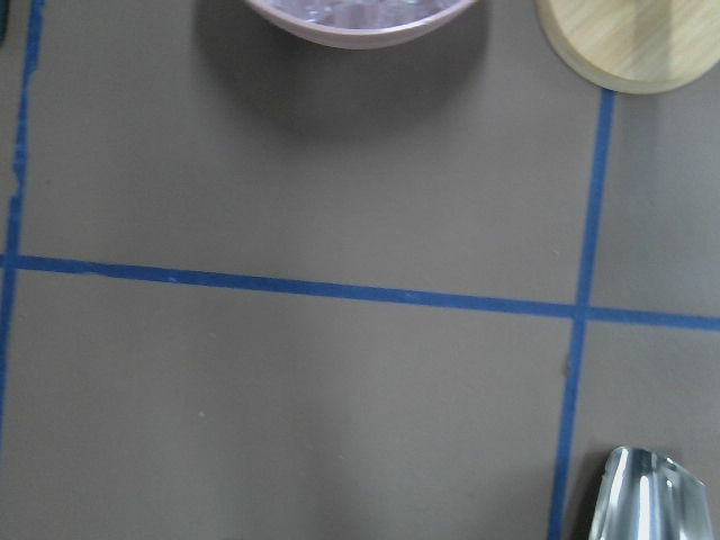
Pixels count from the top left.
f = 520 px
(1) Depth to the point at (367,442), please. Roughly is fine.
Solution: 0.37m
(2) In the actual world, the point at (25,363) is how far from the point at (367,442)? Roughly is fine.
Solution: 0.25m
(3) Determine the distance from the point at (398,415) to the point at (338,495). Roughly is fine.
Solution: 0.07m
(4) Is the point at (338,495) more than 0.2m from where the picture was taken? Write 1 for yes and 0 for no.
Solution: 1
